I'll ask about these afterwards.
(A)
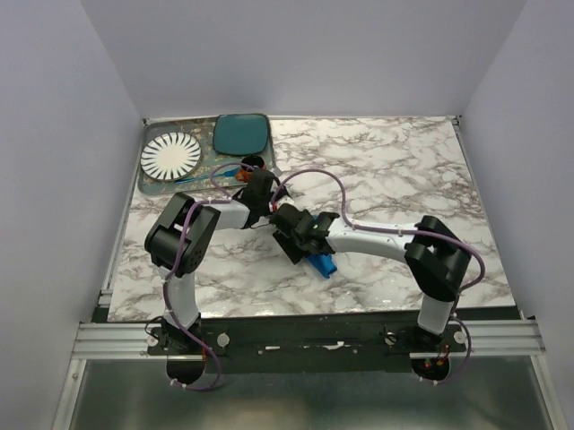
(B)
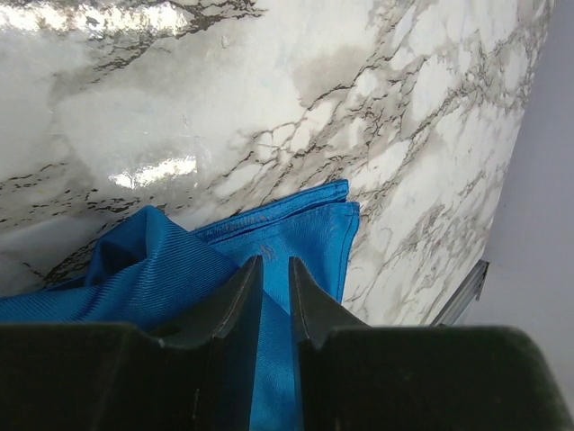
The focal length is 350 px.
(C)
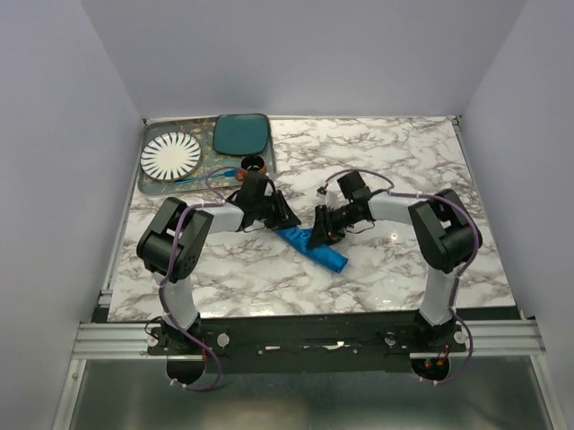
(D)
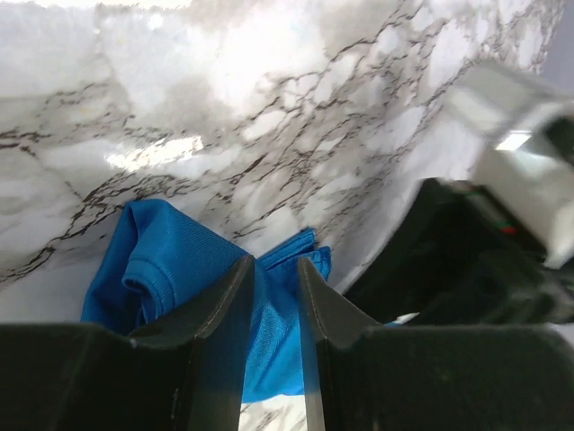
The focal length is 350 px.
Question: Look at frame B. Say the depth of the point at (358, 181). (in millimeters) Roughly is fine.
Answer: 214

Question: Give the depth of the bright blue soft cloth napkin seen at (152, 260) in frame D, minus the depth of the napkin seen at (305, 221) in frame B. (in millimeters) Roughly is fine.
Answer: -73

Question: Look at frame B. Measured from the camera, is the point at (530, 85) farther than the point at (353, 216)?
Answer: yes

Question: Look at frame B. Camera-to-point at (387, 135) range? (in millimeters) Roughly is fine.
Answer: 224

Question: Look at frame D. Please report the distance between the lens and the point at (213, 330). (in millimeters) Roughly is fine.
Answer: 76

